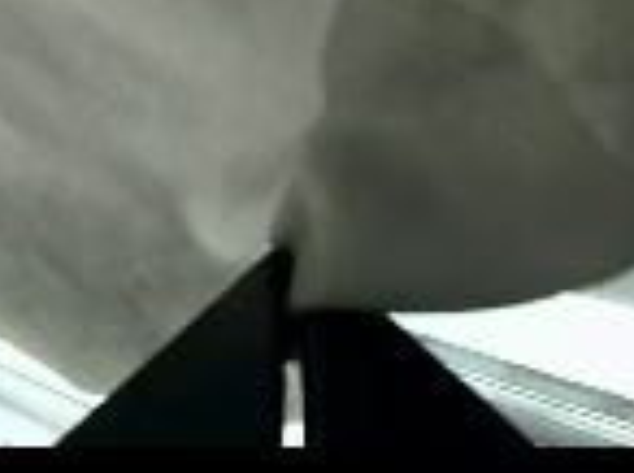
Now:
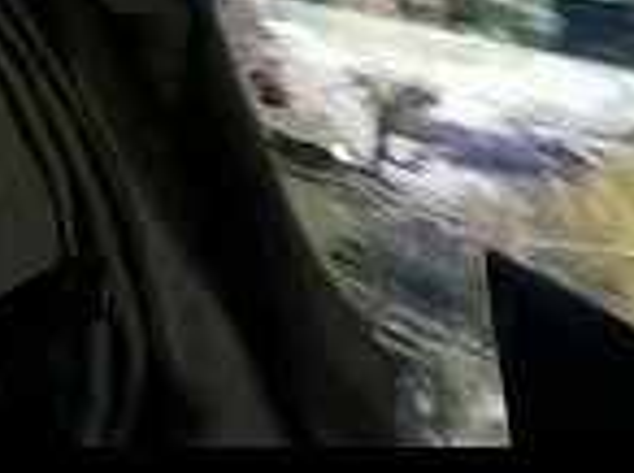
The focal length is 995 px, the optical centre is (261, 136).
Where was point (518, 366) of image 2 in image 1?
on the gripper
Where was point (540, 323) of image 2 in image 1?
on the gripper
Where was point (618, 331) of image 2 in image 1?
on the gripper
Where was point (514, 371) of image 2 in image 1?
on the gripper
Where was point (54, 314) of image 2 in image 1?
on the gripper
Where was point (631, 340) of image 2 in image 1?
on the gripper
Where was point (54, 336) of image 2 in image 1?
on the gripper
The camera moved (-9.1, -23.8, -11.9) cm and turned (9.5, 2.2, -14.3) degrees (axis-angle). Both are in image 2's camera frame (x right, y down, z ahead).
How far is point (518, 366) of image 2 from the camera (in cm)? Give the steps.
In image 1: it moves with the camera, so can't triangulate
Depth ≈ 14.7 cm
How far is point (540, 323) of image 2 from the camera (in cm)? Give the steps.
In image 1: it moves with the camera, so can't triangulate
Depth ≈ 13.7 cm
